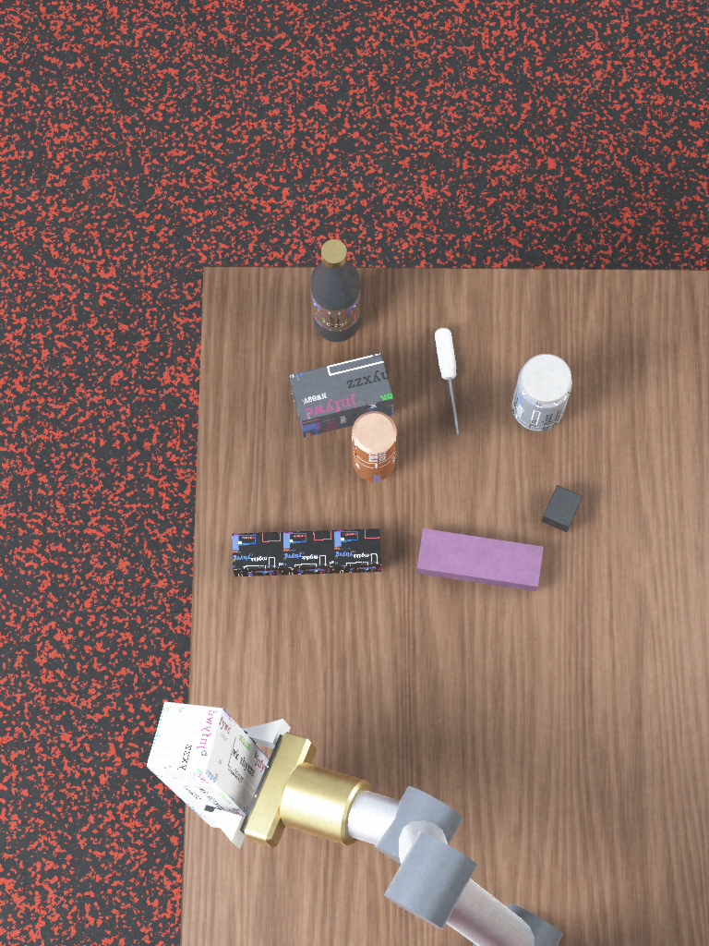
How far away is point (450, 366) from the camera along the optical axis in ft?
7.761

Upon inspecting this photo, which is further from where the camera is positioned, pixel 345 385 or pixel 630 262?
pixel 630 262

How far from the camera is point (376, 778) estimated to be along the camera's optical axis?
2246mm

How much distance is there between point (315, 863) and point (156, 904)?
0.789m

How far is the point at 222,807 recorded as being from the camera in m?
2.021

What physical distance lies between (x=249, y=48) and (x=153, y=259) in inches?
17.05

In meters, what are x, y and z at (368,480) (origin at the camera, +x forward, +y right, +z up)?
(2.341, 0.018, -0.010)

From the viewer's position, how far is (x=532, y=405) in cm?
226.5

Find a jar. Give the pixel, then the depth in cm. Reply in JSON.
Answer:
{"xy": [542, 392], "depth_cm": 224.7}

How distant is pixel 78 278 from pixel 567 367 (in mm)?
1225

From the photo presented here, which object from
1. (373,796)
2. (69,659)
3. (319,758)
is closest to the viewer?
(373,796)

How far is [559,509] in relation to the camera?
230.3cm

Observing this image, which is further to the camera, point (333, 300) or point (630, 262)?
point (630, 262)

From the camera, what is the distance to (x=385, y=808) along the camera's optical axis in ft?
6.309

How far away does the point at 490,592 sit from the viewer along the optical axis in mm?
2307

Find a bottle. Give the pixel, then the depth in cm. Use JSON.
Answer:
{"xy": [335, 294], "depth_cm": 224.9}

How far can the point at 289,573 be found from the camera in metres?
2.304

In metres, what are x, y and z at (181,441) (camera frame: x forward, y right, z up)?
(3.136, -0.291, 0.054)

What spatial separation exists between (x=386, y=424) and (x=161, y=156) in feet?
4.010
